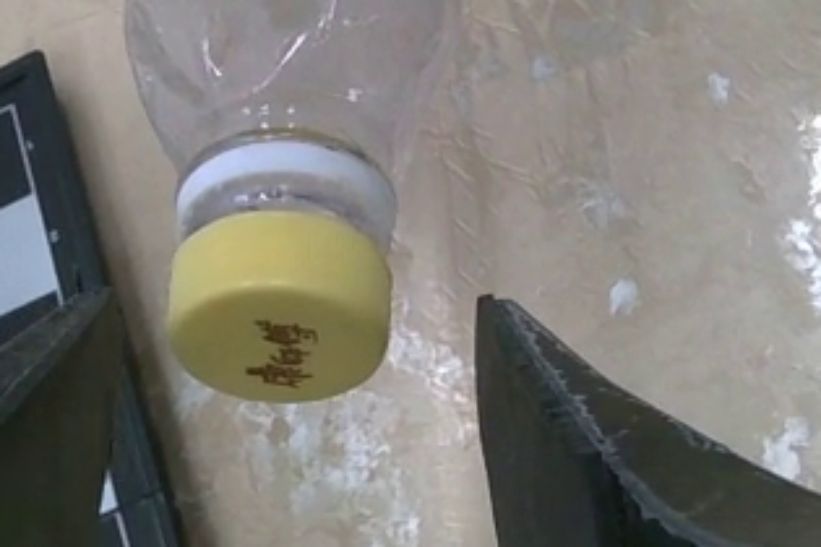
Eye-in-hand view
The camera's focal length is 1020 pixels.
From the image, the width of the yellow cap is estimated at 2.9 cm.
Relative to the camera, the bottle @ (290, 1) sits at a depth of 14.9 cm.
